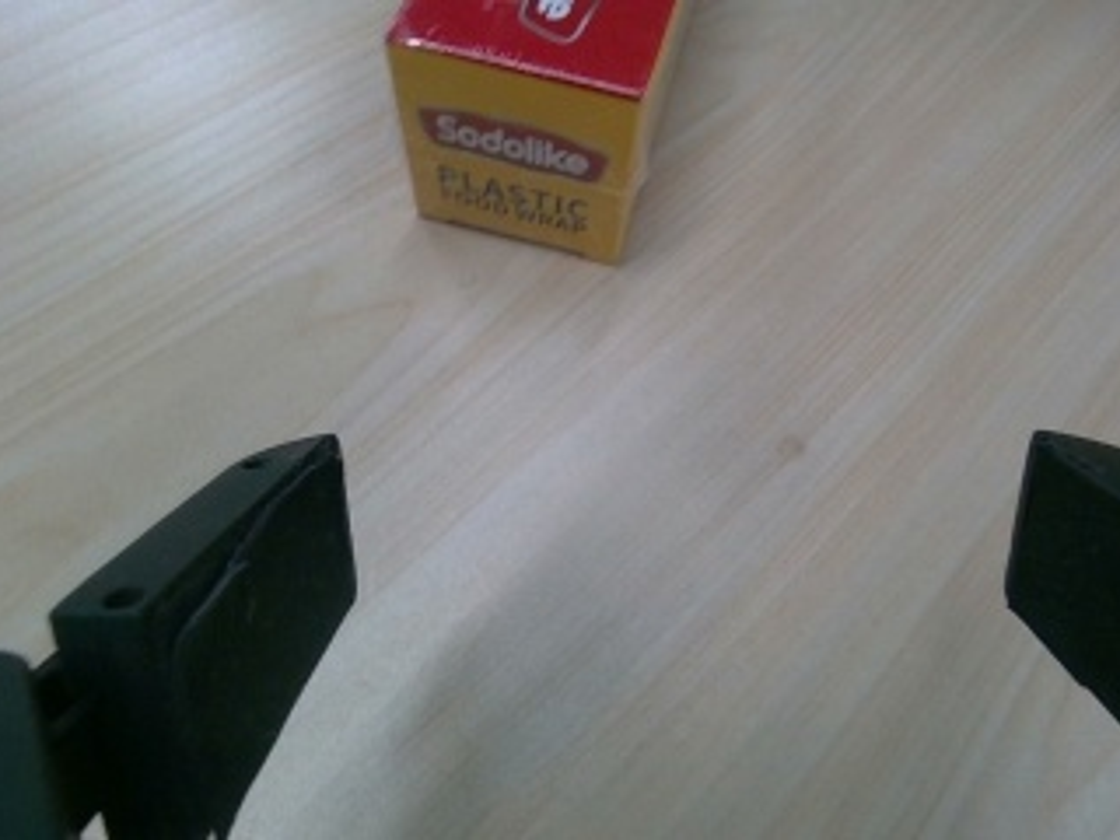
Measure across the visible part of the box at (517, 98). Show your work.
Physical size: about 5.3 cm
Edges: (392, 67), (650, 132)
Size in the image = sqrt((650 - 392)^2 + (132 - 67)^2) = 266 px
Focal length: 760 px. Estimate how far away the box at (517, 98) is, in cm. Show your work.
Distance from the camera = focal length * physical size / size in the image = 760 * 5.3 / 266 = 15.1 cm
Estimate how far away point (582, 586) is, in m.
0.152
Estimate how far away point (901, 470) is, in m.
0.170
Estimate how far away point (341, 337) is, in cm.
17.1
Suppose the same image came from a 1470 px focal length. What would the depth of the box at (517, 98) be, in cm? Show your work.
Distance from the camera = focal length * physical size / size in the image = 1470 * 5.3 / 266 = 29.3 cm
